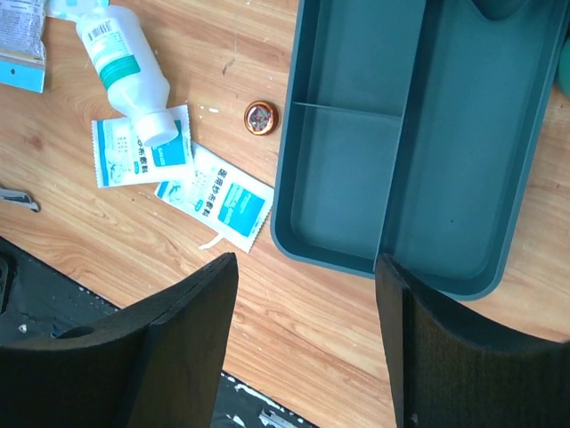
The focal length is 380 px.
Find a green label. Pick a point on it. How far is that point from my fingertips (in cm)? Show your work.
Where the fingertips would meet: at (305, 262), depth: about 14.9 cm
Green label: at (123, 67), depth: about 27.4 cm
Ahead = object depth - fingertip depth = 27.4 - 14.9 = 12.5 cm
Right of the fingertips: about -13.6 cm
Down from the fingertips: about -12.4 cm
Straight-line distance = sqrt(ahead^2 + right^2 + down^2) = sqrt(12.5^2 + (-13.6)^2 + (-12.4)^2) = 22.2 cm
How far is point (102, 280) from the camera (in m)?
0.368
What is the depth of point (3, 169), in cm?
38.4
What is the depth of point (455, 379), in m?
0.061
